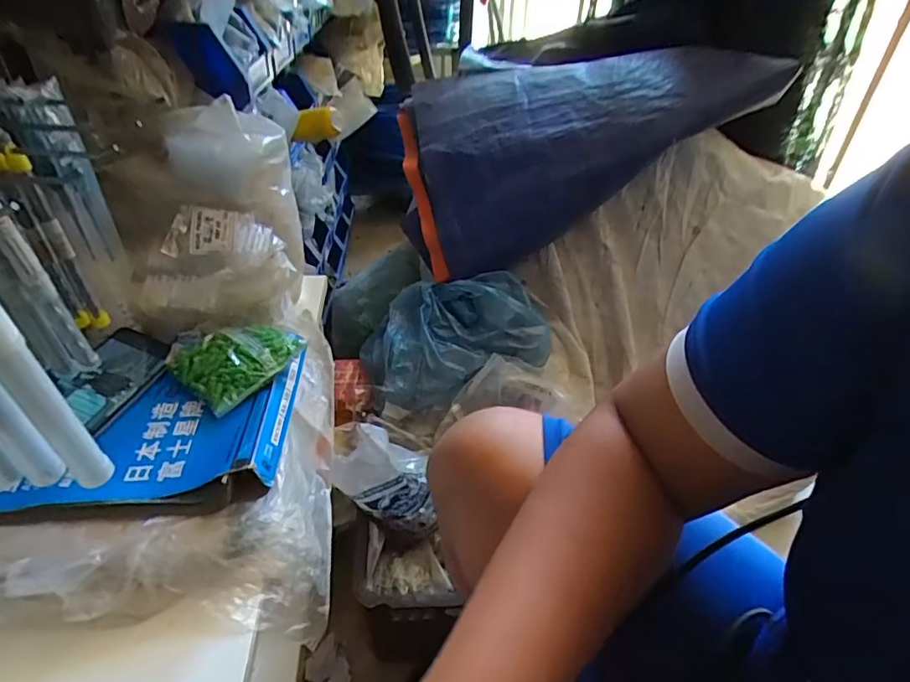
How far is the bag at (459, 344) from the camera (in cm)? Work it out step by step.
Endpoints: (366, 375), (538, 302)
Real size ≈ 31.5 cm
Size in pixels = √((538 - 366)² + (375 - 302)²) = 187 px
Focal length ≈ 530 px
Depth = focal length · real size / size in pixels = 530 · 31.5 / 187 = 89.3 cm
